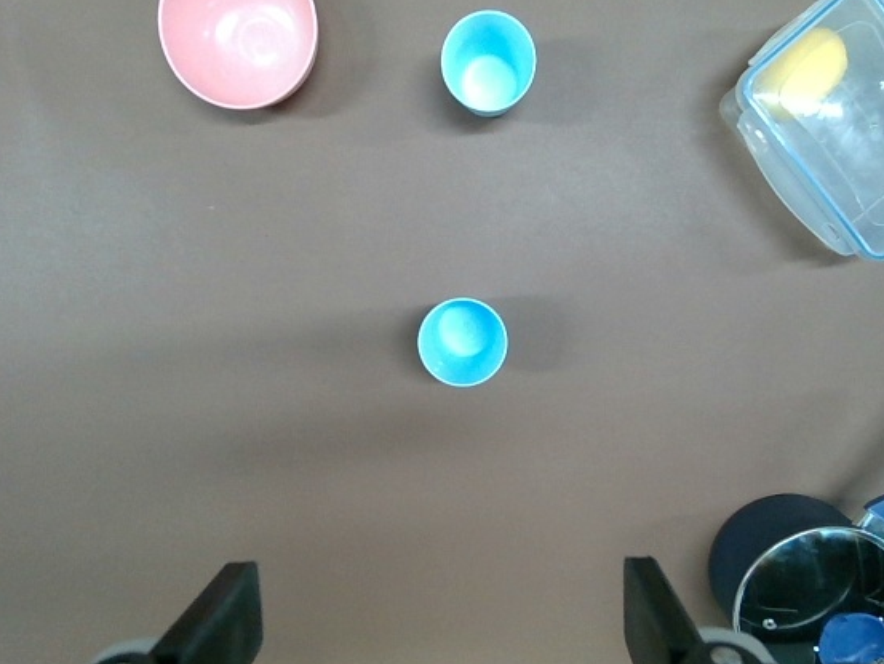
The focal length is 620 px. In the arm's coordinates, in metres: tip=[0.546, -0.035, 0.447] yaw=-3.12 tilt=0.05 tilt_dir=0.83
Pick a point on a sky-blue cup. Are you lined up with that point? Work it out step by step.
Sky-blue cup: pixel (461, 338)
Going straight down, the gripper lands at: (486, 333)
Offset right in the image ≈ -0.025 m
Offset up in the image ≈ -0.005 m
Image right, in the arm's axes = (cos(yaw), sin(yaw)) = (cos(-3.12), sin(-3.12)) = (-1.000, -0.022)
Image up, in the arm's axes = (-sin(yaw), cos(yaw)) = (0.022, -1.000)
Move = offset right × image right + offset up × image up = -0.025 × (-1.000, -0.022) + (-0.005) × (0.022, -1.000) = (0.025, 0.006) m
Goal = tip + move = (0.546, -0.035) + (0.025, 0.006) = (0.571, -0.029) m
Distance to move = √(0.025² + 0.006²) = 0.026 m
Lined up (within 0.02 m)? 0.026 ≥ 0.02, so no
